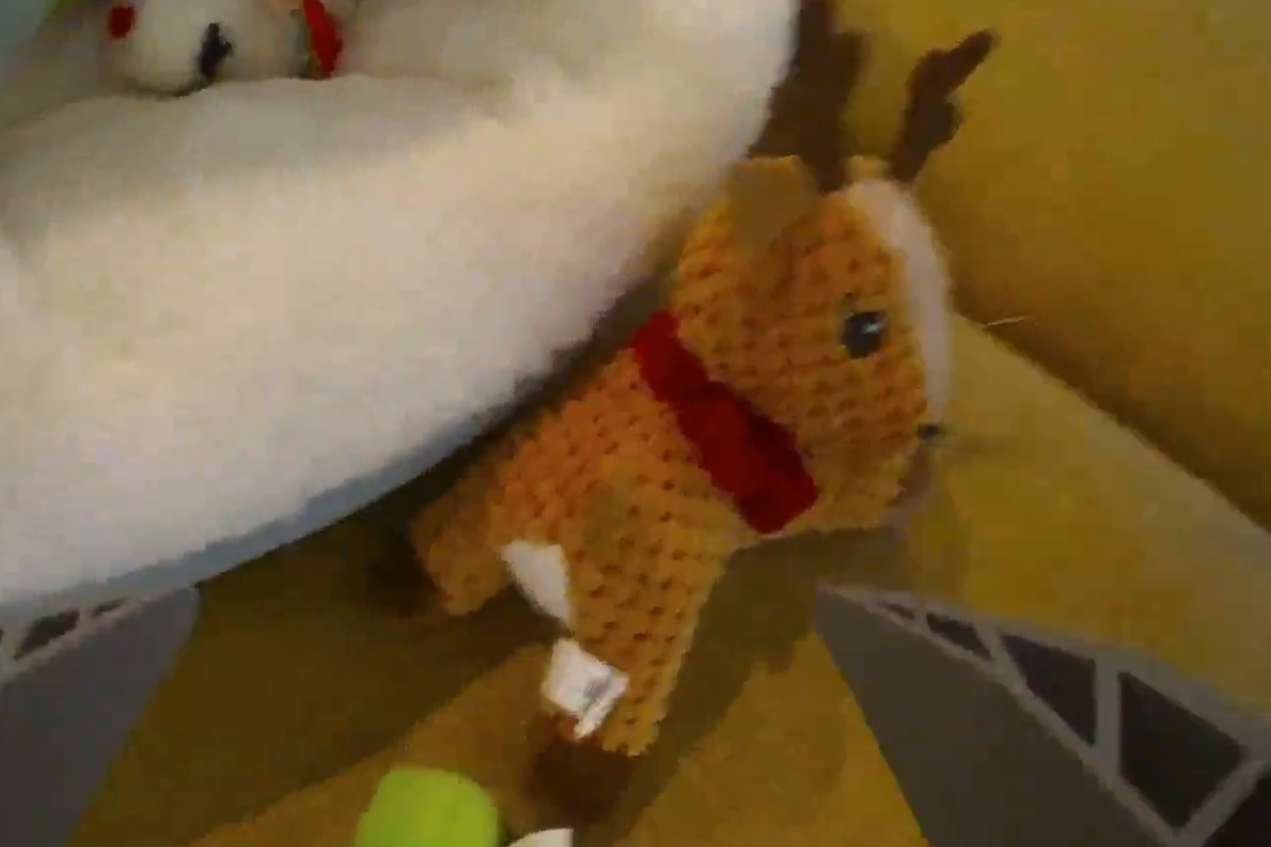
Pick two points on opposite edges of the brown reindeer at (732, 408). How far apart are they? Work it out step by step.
Physical size ~ 16.6 cm
Edge pixels: (553, 652), (955, 108)
Size in the image = sqrt((955 - 553)**2 + (652 - 108)**2) = 676 px
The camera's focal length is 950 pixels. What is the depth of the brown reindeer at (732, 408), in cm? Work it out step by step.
Distance from the camera = focal length * physical size / size in the image = 950 * 16.6 / 676 = 23.3 cm
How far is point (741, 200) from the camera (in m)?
0.19
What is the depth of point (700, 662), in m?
0.25
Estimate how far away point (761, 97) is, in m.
0.27
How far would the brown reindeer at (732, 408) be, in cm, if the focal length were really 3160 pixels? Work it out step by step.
Distance from the camera = focal length * physical size / size in the image = 3160 * 16.6 / 676 = 77.6 cm
